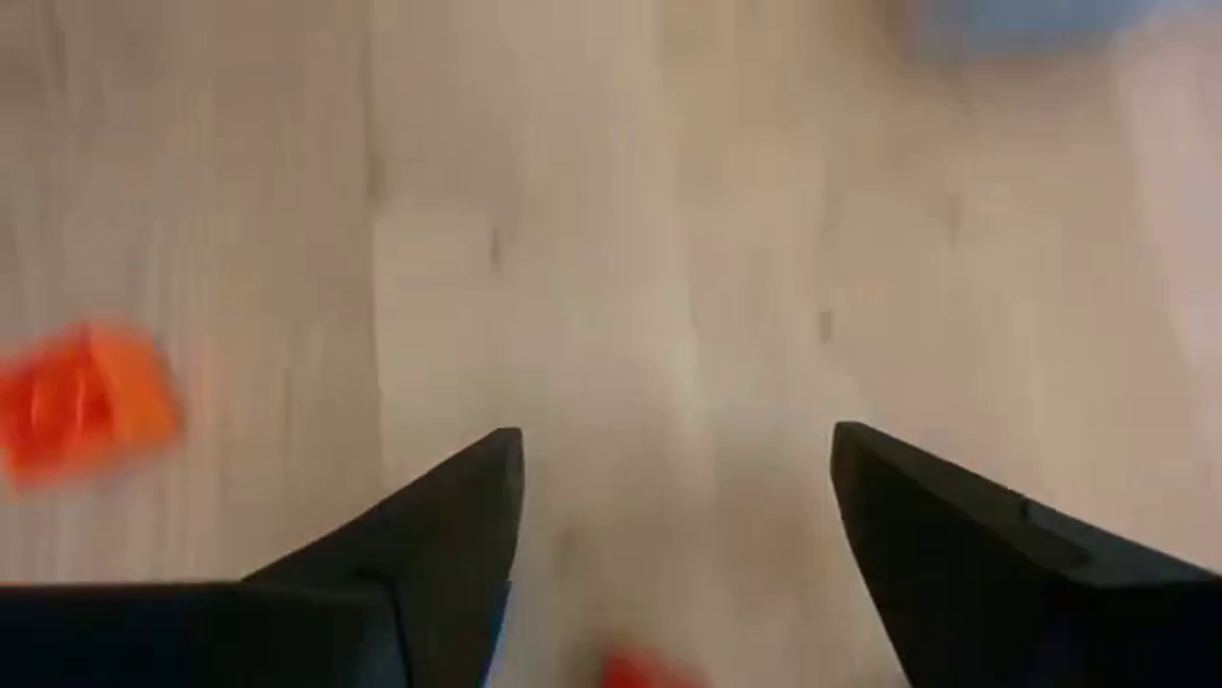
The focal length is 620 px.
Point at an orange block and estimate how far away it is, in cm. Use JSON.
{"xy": [86, 400], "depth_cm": 15.8}
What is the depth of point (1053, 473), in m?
0.177
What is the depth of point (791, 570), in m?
0.172
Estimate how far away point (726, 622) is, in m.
0.170
